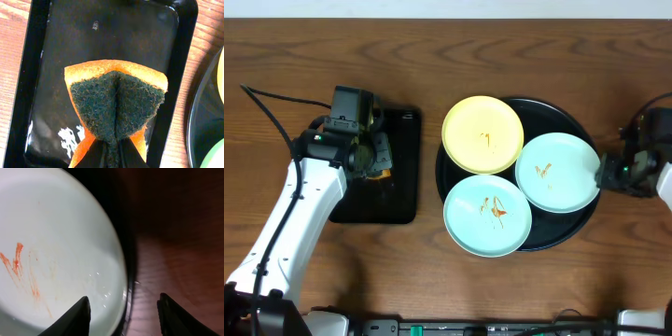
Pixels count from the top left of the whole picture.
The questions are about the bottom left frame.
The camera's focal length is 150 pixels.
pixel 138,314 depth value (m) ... 0.16
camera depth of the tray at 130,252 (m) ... 0.14
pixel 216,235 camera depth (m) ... 0.12
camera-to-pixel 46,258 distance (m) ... 0.15
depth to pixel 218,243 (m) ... 0.12
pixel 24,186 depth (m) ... 0.14
